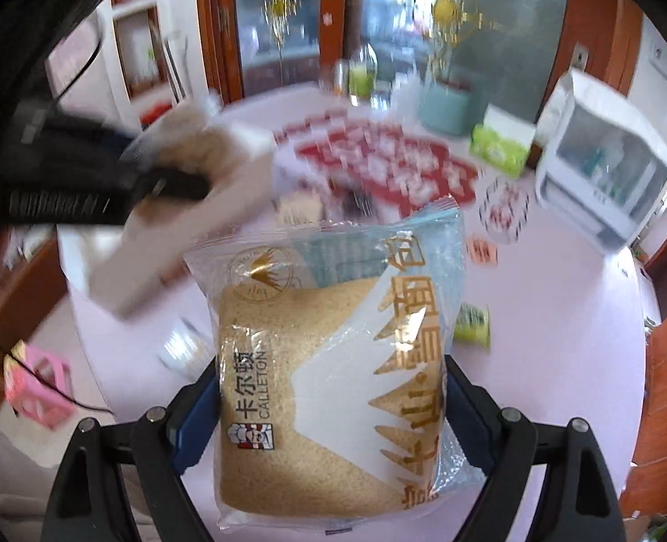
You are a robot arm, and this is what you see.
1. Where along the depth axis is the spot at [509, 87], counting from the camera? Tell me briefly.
Estimated at 17.8 inches.
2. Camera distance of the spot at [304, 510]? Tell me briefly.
That's 2.8 inches.
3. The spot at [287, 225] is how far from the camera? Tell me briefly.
Approximately 13.1 inches.
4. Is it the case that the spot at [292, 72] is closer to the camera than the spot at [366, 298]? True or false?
false
